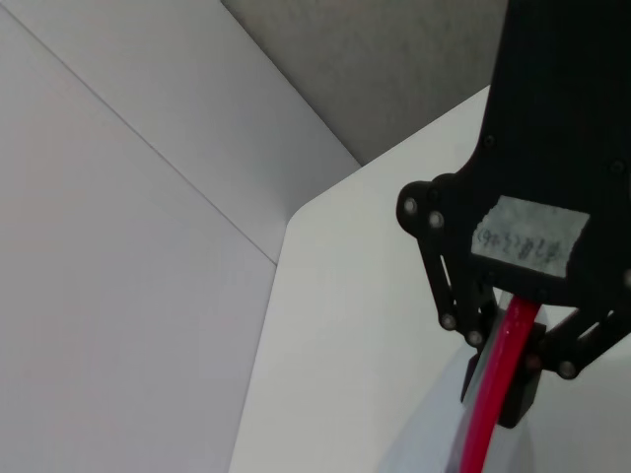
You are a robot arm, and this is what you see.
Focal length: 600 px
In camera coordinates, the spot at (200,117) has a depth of 592 mm.
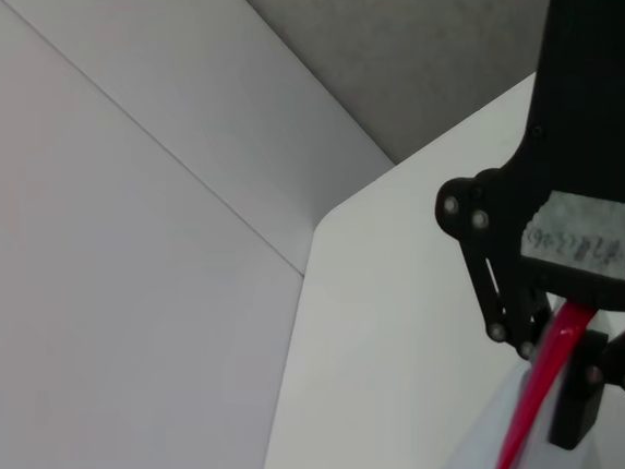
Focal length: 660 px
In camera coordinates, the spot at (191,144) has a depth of 554 mm.
